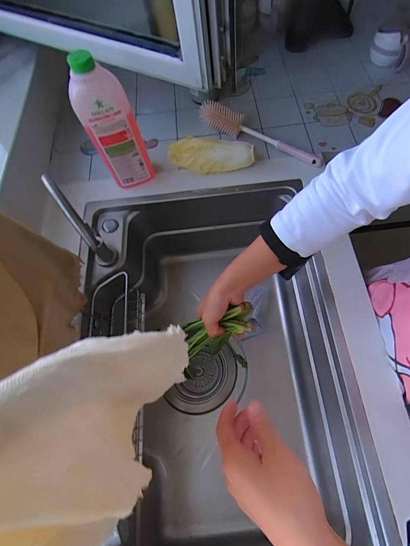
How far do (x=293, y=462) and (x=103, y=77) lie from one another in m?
0.57

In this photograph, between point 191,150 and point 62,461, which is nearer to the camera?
point 62,461

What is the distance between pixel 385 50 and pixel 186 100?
0.52 meters

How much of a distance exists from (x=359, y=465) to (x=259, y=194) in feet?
1.68

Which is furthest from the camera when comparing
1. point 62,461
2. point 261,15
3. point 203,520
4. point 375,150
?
point 261,15

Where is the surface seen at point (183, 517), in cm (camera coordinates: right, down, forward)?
(-3.8, 47.4, 54.1)

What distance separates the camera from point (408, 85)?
2.216ft

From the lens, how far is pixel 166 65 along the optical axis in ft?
1.61

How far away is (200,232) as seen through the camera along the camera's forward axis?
0.70 meters

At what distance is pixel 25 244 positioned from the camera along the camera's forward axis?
1.391 ft

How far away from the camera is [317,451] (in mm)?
515

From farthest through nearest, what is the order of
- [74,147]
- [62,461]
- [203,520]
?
[74,147] > [203,520] > [62,461]

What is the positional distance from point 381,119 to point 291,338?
551 mm

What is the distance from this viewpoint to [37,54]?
0.67m

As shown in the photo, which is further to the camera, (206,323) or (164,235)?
(164,235)

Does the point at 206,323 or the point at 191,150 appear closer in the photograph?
the point at 206,323

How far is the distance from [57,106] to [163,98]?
0.25 metres

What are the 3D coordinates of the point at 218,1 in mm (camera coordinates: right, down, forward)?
(22, -392, 411)

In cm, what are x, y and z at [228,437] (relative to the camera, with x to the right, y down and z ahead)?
(2.4, 15.5, 26.1)

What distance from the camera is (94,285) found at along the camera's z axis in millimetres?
543

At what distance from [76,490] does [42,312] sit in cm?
31.2

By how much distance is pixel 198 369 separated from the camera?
2.287ft

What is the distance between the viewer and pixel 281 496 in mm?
204
